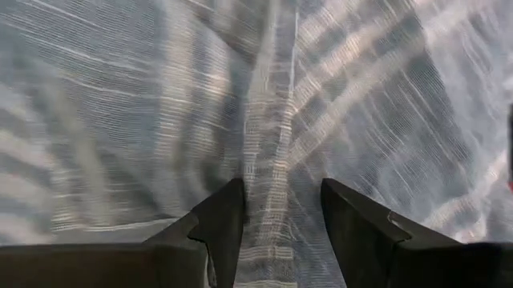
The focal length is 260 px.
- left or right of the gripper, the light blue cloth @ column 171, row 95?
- Left.
